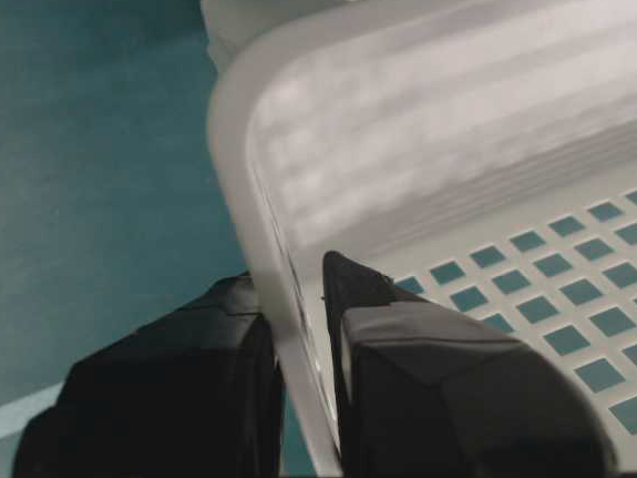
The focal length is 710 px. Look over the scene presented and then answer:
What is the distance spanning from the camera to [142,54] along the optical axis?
209 millimetres

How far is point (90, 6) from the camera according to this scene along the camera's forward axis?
0.652 feet

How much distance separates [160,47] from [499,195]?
13.7 centimetres

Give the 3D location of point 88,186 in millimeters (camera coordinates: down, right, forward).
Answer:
(-16, -72, 221)

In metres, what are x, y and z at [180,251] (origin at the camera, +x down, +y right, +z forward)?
(0.004, -0.047, 0.238)

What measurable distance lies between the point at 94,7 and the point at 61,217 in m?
0.07

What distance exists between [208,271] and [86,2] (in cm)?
9.5

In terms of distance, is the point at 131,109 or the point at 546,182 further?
the point at 546,182

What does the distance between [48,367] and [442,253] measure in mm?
145

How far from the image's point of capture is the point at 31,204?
217 millimetres

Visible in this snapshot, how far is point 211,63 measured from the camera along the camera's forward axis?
215 millimetres

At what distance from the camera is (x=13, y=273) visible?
0.735 feet

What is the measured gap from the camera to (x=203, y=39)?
0.21 meters

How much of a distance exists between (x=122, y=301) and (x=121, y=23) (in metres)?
0.09

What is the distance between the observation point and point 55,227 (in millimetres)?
223

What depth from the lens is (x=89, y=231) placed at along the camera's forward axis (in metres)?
0.23

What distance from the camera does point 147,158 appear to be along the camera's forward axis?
0.730 feet

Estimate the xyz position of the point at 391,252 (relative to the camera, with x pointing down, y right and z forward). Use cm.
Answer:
(0.5, 2.7, 26.2)

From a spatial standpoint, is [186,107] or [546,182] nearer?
[186,107]
